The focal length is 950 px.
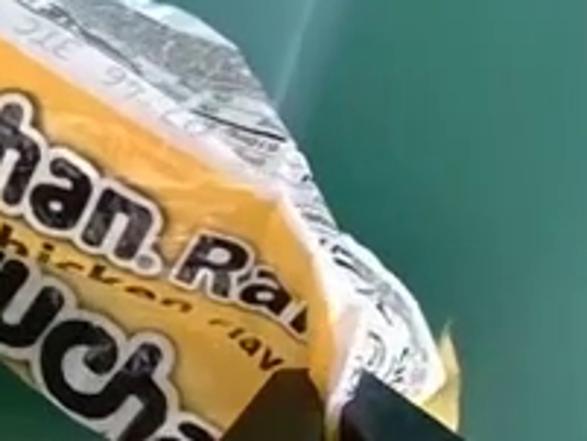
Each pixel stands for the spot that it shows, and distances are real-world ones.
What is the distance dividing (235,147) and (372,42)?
0.140 metres

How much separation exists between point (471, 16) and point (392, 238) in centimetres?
5.4

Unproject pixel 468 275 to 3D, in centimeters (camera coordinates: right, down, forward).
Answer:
(3.8, 1.2, 20.9)

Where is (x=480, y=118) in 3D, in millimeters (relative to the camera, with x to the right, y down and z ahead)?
(41, -23, 215)

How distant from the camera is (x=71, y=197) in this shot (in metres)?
0.104

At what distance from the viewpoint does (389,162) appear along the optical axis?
230 mm

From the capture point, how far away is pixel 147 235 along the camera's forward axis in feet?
0.344

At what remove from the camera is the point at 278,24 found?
0.249 meters

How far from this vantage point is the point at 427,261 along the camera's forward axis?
0.217 meters

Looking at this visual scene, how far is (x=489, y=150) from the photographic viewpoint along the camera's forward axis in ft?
0.696

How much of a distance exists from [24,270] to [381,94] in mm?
145

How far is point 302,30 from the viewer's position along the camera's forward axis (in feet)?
0.827

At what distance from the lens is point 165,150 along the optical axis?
105 millimetres

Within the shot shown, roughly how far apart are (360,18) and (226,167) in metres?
0.149

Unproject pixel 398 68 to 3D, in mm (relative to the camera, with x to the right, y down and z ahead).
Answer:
(25, -37, 234)

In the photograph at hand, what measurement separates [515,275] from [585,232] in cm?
1.7

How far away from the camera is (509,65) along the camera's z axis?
0.697ft

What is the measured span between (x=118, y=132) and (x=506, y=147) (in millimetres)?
124
